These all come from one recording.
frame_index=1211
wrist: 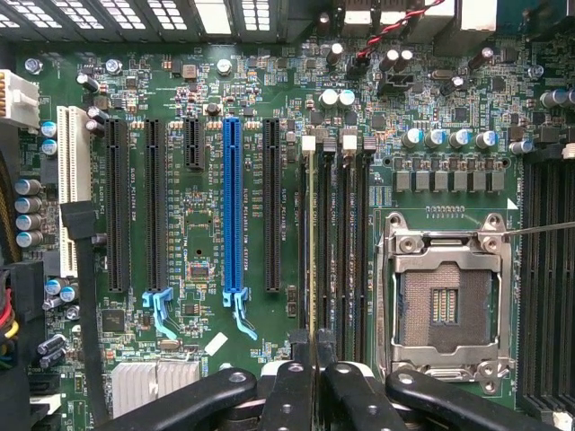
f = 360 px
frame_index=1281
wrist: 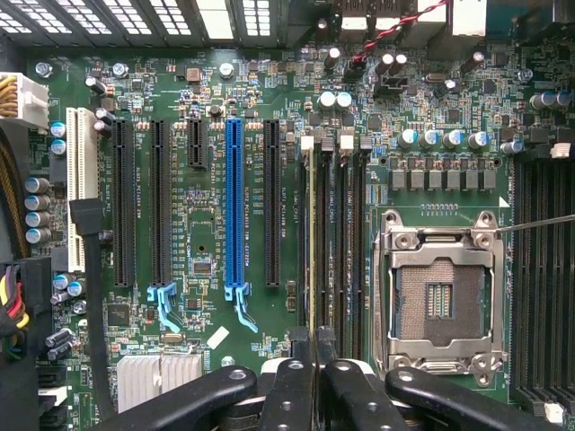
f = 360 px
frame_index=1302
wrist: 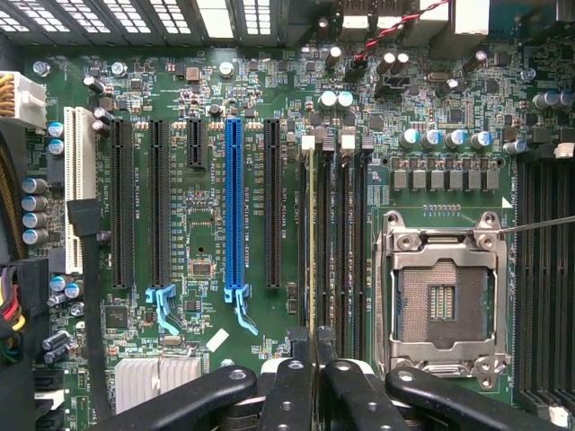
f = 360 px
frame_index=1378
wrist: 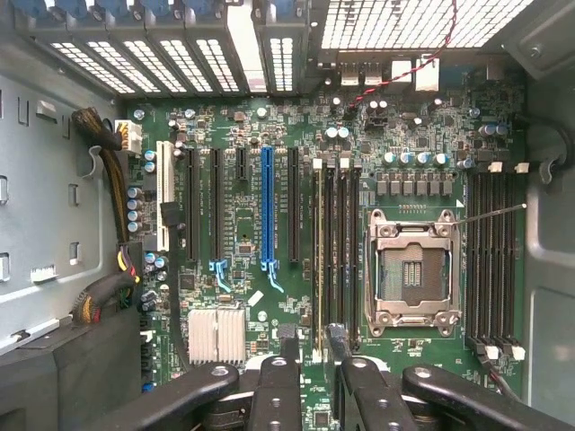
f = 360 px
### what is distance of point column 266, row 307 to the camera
approx. 28.9 cm

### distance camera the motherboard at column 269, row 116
approx. 28.6 cm

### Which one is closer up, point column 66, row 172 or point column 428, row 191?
point column 66, row 172

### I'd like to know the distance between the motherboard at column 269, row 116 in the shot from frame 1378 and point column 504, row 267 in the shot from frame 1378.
approx. 22.5 cm

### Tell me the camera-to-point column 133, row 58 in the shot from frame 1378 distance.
approx. 21.3 cm

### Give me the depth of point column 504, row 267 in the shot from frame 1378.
approx. 28.3 cm

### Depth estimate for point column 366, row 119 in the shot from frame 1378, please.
approx. 28.3 cm

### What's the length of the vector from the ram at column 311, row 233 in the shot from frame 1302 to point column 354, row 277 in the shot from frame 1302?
approx. 3.9 cm

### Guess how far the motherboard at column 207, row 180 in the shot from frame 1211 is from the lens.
approx. 19.1 cm

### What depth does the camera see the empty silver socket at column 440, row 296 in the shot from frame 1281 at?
approx. 20.1 cm

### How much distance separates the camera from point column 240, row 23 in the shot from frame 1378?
approx. 18.0 cm

